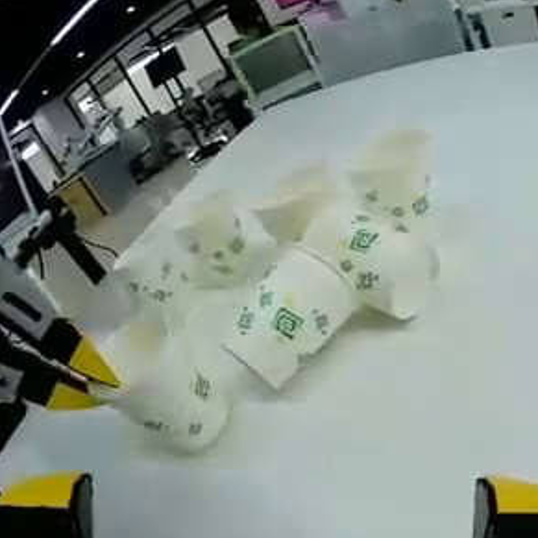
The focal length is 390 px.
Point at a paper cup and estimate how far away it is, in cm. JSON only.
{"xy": [304, 300], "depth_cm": 24.5}
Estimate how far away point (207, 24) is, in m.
4.35
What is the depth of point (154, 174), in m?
4.94
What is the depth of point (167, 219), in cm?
70.3
